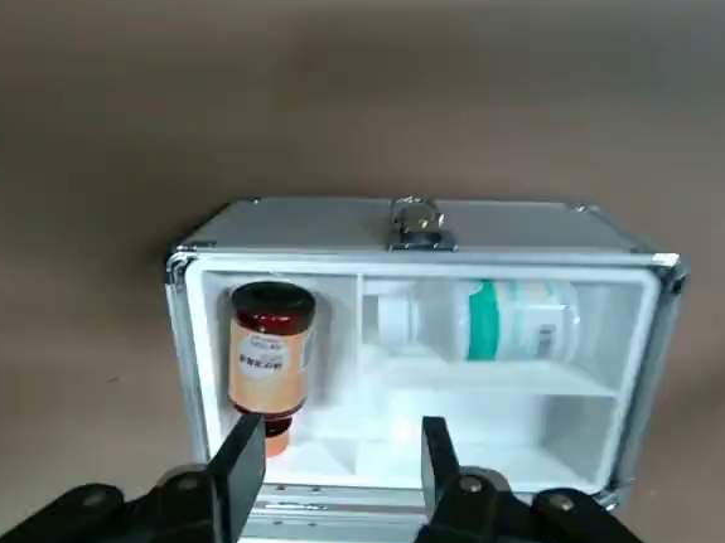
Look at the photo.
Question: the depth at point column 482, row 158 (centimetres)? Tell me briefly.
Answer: The camera is separated from point column 482, row 158 by 32.7 cm.

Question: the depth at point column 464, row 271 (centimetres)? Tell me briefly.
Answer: The camera is separated from point column 464, row 271 by 23.1 cm.

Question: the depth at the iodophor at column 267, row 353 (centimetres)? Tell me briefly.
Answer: The camera is separated from the iodophor at column 267, row 353 by 24.4 cm.

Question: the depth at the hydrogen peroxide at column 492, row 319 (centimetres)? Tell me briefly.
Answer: The camera is separated from the hydrogen peroxide at column 492, row 319 by 23.4 cm.

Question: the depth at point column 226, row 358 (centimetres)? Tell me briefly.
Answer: The camera is separated from point column 226, row 358 by 27.0 cm.

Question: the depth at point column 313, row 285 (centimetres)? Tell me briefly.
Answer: The camera is separated from point column 313, row 285 by 26.7 cm.

